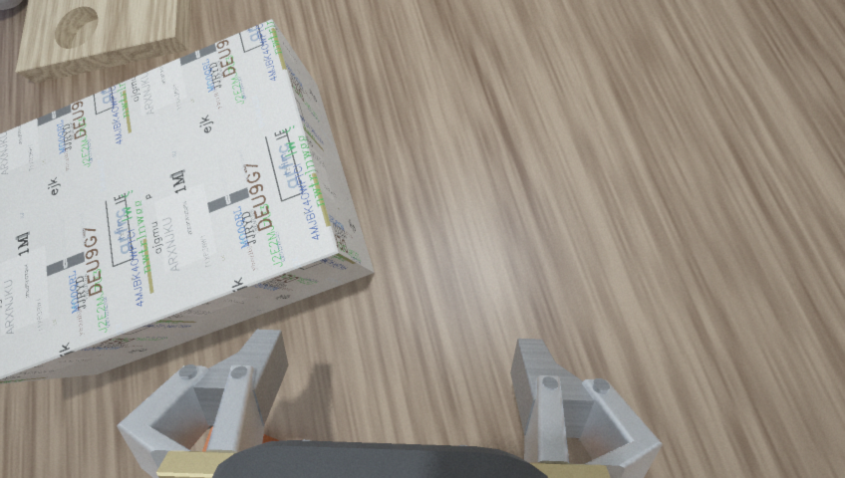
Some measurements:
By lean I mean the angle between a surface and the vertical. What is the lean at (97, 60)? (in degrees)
1°
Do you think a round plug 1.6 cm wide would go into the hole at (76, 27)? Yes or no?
yes
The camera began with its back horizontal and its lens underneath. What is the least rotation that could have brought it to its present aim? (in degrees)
16°
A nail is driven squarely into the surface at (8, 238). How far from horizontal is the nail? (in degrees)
90°
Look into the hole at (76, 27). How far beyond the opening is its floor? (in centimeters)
1.1 cm
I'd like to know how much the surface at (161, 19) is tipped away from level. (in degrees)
0°
